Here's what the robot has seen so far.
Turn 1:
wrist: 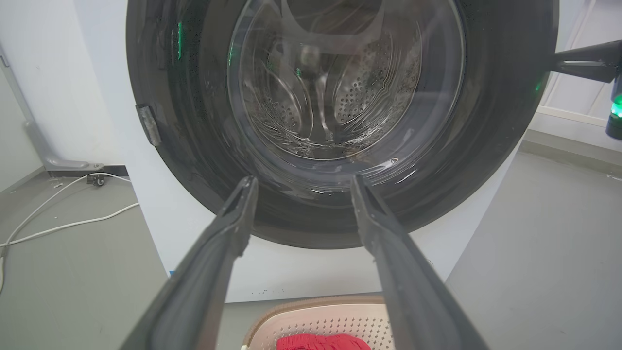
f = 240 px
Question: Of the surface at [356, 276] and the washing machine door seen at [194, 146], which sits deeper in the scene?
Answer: surface at [356, 276]

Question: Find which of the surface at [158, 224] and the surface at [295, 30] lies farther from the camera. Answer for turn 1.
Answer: surface at [158, 224]

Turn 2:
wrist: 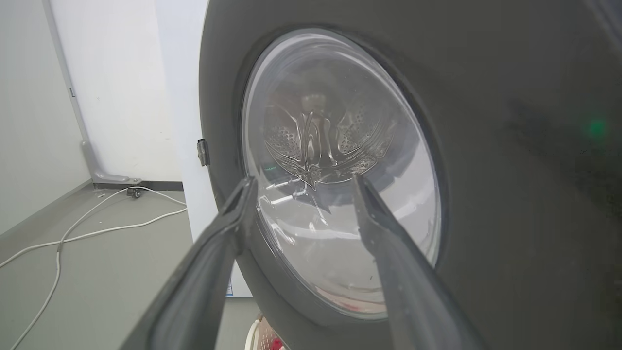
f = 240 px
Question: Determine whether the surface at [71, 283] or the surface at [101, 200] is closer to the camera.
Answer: surface at [71, 283]

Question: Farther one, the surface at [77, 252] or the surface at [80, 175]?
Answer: surface at [80, 175]

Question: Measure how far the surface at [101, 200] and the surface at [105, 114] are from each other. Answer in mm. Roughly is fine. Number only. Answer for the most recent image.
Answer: 394

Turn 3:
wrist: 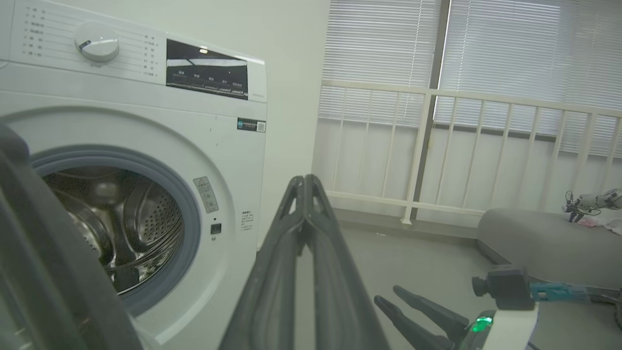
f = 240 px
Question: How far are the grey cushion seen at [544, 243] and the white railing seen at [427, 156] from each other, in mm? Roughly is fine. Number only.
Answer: 818

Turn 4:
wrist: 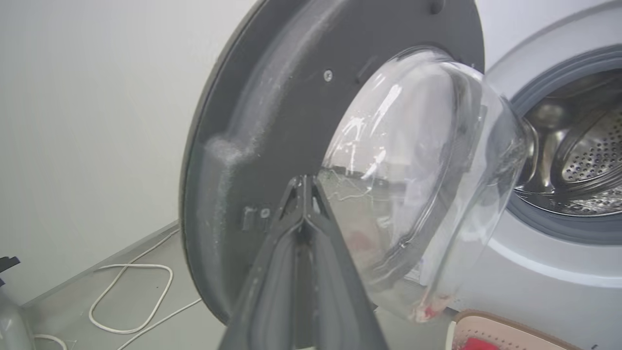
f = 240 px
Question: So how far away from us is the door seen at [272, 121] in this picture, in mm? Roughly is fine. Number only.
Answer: 139

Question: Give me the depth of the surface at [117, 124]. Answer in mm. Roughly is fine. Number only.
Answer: 667

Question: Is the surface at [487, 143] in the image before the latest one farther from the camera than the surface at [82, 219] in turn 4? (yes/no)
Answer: yes

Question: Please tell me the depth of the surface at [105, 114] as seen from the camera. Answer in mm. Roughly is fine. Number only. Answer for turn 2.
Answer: 988

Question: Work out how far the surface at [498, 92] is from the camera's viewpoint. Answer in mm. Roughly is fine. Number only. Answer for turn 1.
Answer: 299

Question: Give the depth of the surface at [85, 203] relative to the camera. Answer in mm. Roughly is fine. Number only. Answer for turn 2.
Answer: 1034

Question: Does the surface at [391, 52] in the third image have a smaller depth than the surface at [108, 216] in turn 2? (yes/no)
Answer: no

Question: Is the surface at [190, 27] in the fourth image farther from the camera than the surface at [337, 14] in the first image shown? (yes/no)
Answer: yes

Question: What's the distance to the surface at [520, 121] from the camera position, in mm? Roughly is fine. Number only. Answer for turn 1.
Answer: 311

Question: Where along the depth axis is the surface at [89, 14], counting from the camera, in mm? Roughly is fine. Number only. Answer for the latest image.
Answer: 551

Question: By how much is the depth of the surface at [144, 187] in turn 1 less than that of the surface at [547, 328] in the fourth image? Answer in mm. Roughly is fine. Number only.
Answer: 146

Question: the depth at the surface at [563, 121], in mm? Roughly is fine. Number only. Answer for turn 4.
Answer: 651

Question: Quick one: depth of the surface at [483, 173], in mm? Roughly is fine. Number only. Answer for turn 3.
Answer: 1618

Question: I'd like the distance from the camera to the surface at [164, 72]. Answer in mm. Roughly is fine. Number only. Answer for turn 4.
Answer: 725

